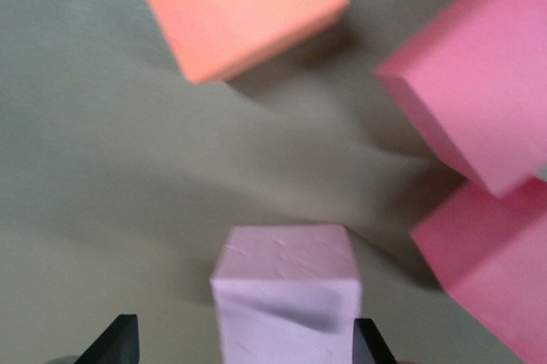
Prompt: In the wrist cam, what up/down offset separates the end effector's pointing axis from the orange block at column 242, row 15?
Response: 0.128 meters up

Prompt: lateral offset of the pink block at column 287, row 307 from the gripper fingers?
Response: 0.018 meters right

